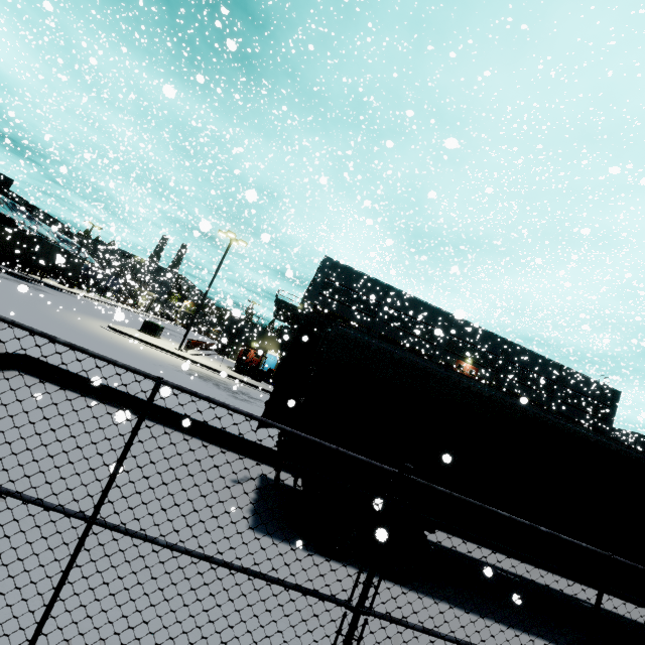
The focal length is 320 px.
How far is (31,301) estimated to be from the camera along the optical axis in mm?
20109

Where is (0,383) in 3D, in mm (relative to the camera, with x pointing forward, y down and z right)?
(7254, 1371, -7243)

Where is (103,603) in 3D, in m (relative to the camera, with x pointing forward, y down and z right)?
(2.86, 2.49, -1.94)

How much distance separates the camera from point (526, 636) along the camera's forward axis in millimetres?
5871

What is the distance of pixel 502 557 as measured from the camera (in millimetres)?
9656

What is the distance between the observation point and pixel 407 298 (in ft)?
123

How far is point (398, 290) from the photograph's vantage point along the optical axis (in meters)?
37.5

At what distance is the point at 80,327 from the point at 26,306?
2.70 m

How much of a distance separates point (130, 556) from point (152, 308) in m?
86.0

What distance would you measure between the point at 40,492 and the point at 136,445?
2.64 metres

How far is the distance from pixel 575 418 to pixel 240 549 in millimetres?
48064

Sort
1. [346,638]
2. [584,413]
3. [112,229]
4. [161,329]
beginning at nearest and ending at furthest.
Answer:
[346,638] < [112,229] < [161,329] < [584,413]

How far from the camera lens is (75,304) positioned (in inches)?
1155

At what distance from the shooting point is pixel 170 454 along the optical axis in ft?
23.9

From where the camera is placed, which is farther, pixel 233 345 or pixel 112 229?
pixel 233 345

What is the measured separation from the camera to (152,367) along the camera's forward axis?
15.3 metres

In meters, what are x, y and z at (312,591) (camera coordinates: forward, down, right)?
(2.41, 2.01, -0.07)

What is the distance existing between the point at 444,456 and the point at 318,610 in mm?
2790

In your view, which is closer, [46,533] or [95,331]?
[46,533]

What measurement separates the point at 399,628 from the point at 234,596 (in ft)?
8.41

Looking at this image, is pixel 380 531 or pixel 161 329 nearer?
pixel 380 531

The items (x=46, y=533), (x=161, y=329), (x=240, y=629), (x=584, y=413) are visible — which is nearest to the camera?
(x=240, y=629)

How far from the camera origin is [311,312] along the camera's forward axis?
106 feet
